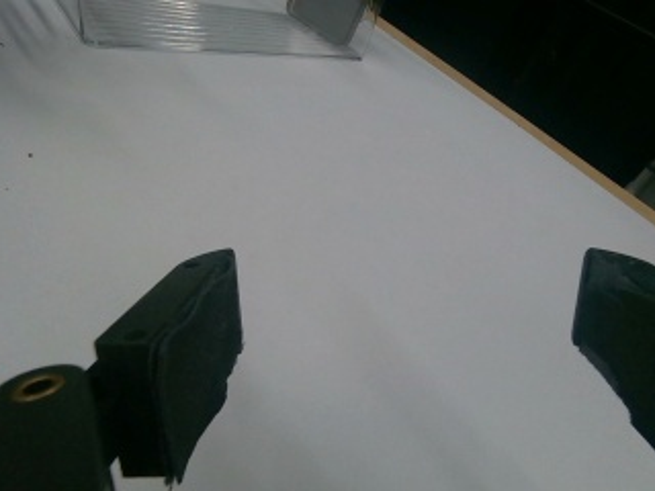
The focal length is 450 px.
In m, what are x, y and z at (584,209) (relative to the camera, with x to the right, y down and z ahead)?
(0.217, -0.030, 0.357)

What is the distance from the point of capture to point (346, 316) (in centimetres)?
20.2

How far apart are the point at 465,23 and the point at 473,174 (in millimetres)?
1332

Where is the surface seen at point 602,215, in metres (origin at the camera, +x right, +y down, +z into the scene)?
(0.235, -0.025, 0.359)

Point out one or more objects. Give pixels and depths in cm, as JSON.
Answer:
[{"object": "tray", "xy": [211, 25], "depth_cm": 38.8}]

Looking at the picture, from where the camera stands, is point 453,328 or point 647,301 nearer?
point 647,301

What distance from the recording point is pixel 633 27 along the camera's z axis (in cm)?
91.3

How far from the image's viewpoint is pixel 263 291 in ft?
0.65

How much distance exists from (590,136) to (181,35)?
1604 mm

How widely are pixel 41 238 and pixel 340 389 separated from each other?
13.3cm

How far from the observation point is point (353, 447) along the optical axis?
0.16 meters

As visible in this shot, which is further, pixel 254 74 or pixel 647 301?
pixel 254 74

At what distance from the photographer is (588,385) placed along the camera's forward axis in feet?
0.70

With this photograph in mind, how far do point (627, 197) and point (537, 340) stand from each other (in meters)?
0.34

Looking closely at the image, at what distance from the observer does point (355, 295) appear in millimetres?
213

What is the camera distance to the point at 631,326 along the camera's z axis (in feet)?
0.25

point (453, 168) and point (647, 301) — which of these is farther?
point (453, 168)

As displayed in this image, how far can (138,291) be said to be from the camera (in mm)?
182
